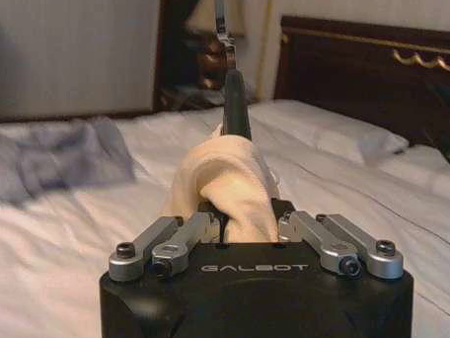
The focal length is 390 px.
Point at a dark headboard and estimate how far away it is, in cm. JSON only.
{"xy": [359, 70], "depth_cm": 215.1}
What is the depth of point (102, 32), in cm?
363.6
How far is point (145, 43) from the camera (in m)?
3.93
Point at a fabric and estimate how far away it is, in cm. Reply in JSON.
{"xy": [83, 154], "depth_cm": 119.6}
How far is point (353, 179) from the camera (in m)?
1.29
